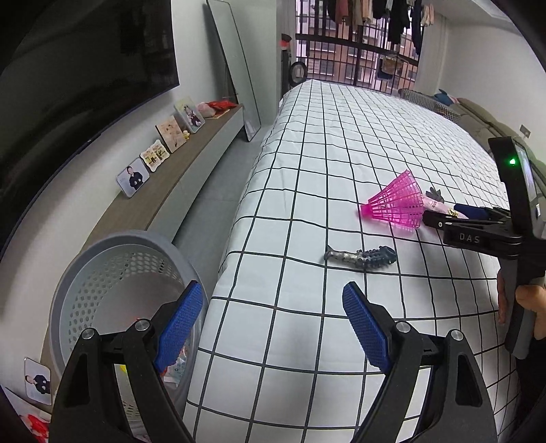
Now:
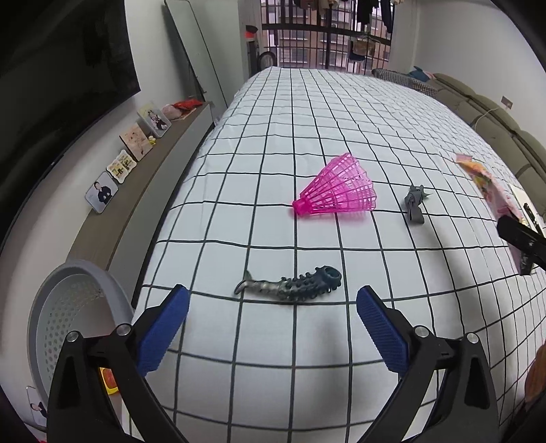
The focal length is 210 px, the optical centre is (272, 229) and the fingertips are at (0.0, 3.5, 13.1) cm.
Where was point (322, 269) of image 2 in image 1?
[384, 247]
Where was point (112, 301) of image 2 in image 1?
[182, 266]
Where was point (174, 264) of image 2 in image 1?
[265, 235]
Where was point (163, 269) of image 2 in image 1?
[254, 239]
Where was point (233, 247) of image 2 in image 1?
[315, 227]
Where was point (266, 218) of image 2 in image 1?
[337, 209]
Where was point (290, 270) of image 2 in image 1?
[360, 247]
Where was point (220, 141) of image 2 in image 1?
[285, 143]
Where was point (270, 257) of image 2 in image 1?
[344, 237]
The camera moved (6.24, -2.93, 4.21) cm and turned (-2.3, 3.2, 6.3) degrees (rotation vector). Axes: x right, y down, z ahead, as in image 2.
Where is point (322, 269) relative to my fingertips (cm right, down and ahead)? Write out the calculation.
Match in image 1: (384, 247)
Lens distortion: too large to triangulate
Depth ≈ 14.2 cm
Right of the camera ≈ 3.5 cm
Down from the camera ≈ 2.8 cm
From the fingertips = (right, down, depth) - fingertips = (3.5, 2.8, 14.2) - (0.0, 3.5, 13.1) = (3.5, -0.7, 1.1) cm
Would the fingertips close on that exact spot? maybe
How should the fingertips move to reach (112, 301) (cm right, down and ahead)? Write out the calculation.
Match in image 1: (182, 266)
Lens distortion: too large to triangulate
Depth ≈ 15.7 cm
Right of the camera ≈ -16.2 cm
Down from the camera ≈ 7.3 cm
From the fingertips = (right, down, depth) - fingertips = (-16.2, 7.3, 15.7) - (0.0, 3.5, 13.1) = (-16.2, 3.8, 2.6) cm
Would the fingertips close on that exact spot? no
